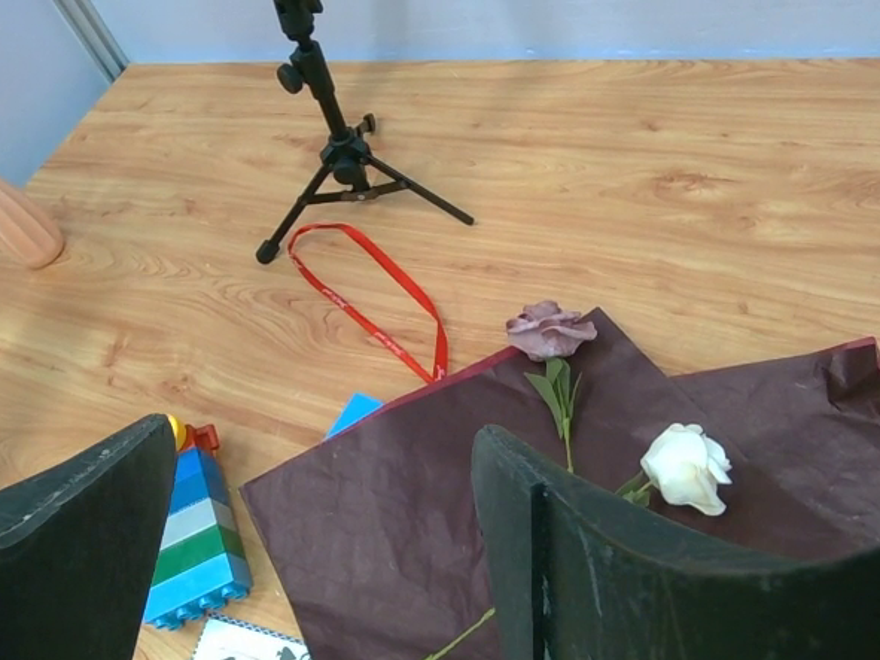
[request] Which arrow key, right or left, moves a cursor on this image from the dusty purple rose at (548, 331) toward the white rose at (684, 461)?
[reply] right
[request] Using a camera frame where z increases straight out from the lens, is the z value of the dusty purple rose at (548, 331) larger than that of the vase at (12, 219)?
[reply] no
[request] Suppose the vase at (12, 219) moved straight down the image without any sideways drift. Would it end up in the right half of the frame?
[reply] no
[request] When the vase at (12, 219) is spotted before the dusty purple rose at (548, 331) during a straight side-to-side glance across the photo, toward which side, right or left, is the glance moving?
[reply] right
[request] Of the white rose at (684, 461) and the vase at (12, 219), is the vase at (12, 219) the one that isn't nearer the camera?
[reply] yes
